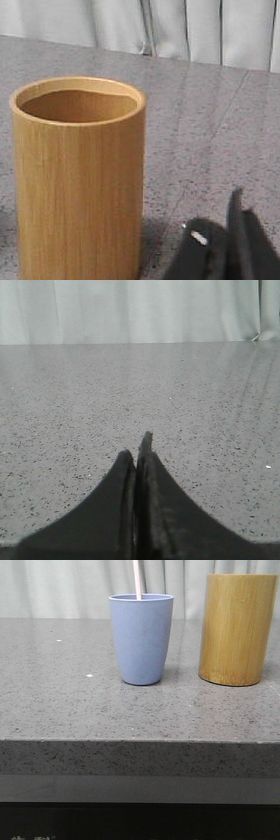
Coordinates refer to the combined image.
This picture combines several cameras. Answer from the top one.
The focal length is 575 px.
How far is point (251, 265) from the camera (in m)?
0.091
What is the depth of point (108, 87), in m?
0.391
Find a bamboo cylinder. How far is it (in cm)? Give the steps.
Pixel: (79, 192)
Opposite edges: (16, 193), (142, 193)
Apparent size = 142 - 16 = 126 px
True size ~ 7.6 cm
Distance = focal length * true size / apparent size = 575 * 7.6 / 126 = 34.7 cm
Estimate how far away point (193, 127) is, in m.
0.639
